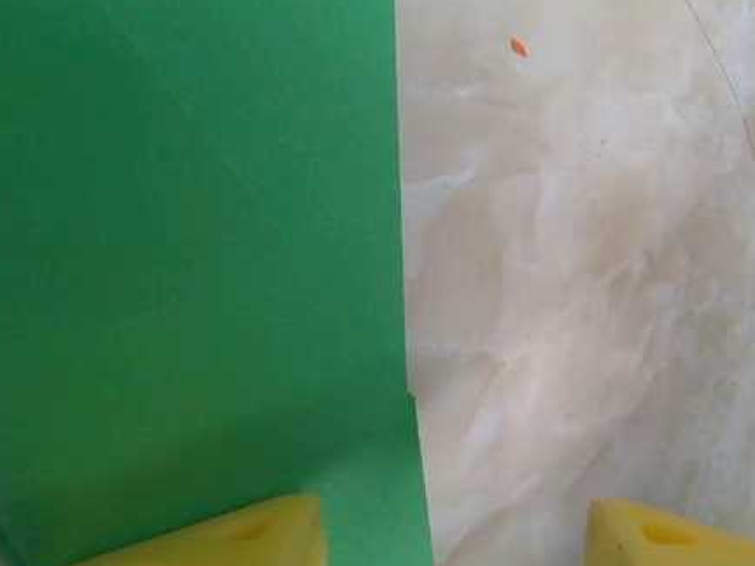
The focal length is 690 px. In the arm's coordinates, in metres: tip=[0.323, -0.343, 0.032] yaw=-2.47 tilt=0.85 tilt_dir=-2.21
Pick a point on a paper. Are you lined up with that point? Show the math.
Paper: at (151, 272)
Where the gripper would land if it went straight down: (385, 492)
Error right in the image: about -0.030 m
Error up in the image: about 0.039 m
Image right, in the arm's axes = (cos(yaw), sin(yaw)) = (cos(-2.47), sin(-2.47)) = (-0.783, -0.622)
Image up, in the arm's axes = (-sin(yaw), cos(yaw)) = (0.622, -0.783)
Move = error right * image right + error up * image up = -0.030 * (-0.783, -0.622) + 0.039 * (0.622, -0.783) = (0.048, -0.012) m
Target = tip + move = (0.323, -0.343) + (0.048, -0.012) = (0.371, -0.355) m
Length of the move = sqrt(0.048^2 + (-0.012)^2) = 0.049 m
Lined up (within 0.02 m)? 0.049 >= 0.02, so no
